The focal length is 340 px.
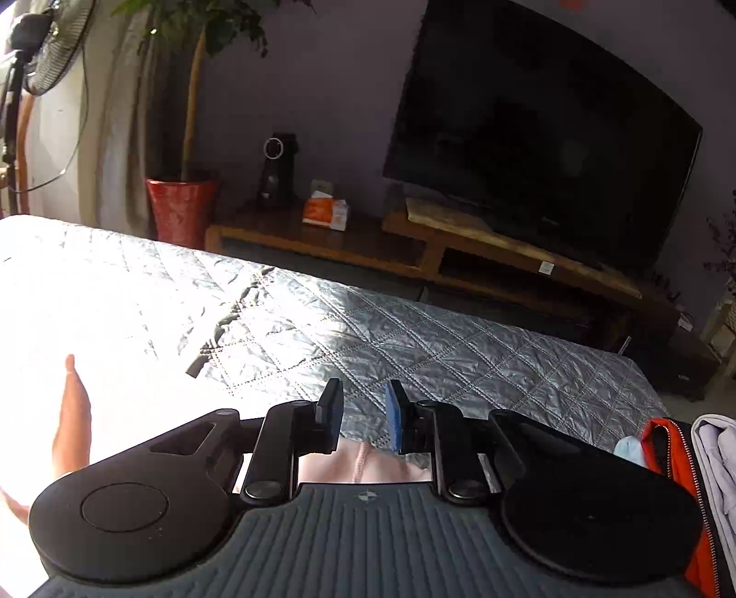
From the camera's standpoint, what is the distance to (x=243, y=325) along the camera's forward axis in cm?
33.1

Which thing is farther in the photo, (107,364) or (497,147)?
(497,147)

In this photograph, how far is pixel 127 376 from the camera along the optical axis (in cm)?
23.5

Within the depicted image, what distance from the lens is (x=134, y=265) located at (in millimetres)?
370

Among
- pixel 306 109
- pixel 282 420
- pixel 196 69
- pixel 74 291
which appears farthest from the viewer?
pixel 306 109

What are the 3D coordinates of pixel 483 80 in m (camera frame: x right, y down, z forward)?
(0.312, -0.614, 0.736)

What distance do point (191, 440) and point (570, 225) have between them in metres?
1.122

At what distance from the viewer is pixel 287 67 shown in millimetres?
817

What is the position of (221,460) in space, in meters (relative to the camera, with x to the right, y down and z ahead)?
(-0.033, 0.034, 0.068)

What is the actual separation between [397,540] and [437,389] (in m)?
0.284

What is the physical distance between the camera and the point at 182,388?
0.245m

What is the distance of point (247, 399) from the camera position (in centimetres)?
25.6

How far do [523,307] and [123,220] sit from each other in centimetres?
127.5

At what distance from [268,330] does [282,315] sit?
1.17 inches

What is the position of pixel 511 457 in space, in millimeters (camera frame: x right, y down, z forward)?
(32, 33, 67)

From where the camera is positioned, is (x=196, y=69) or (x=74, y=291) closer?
(x=74, y=291)

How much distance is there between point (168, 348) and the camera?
0.276 m

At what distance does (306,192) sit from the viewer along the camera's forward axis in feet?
3.325

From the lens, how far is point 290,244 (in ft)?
2.871

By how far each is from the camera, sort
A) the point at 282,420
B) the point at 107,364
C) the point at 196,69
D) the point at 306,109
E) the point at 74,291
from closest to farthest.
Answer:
1. the point at 282,420
2. the point at 107,364
3. the point at 74,291
4. the point at 196,69
5. the point at 306,109

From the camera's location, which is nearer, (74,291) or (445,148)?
(74,291)

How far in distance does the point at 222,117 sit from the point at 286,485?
111.1cm

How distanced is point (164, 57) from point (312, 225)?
784 mm
